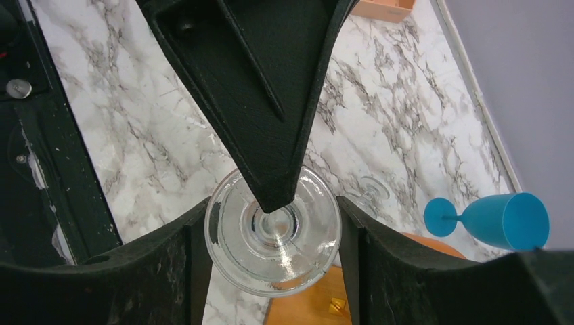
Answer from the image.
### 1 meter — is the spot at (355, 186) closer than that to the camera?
yep

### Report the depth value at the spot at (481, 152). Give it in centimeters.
60.5 centimeters

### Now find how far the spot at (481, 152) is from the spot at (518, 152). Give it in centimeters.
8.1 centimeters

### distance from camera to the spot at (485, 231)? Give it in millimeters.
423 millimeters

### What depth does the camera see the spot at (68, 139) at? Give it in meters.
0.426 meters

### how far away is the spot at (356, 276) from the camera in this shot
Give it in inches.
3.5 inches

